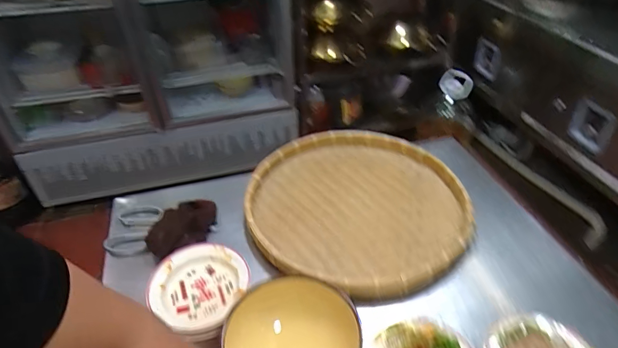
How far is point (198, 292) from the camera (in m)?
0.627
